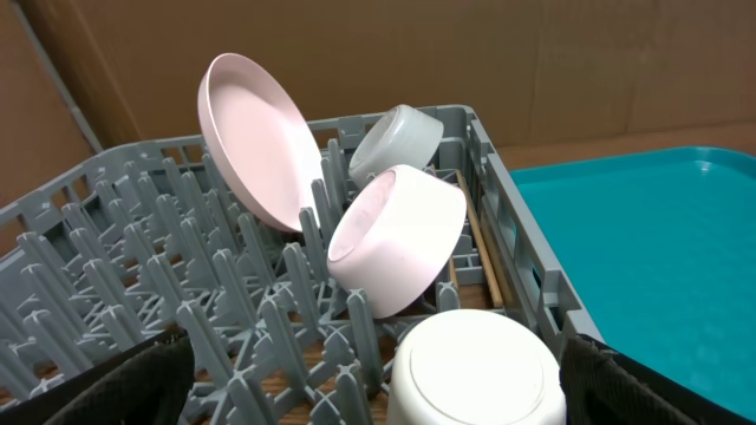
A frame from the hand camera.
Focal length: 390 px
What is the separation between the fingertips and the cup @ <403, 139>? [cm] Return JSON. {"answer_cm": 29.7}
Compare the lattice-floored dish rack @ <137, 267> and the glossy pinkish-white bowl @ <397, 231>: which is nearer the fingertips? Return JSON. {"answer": "glossy pinkish-white bowl"}
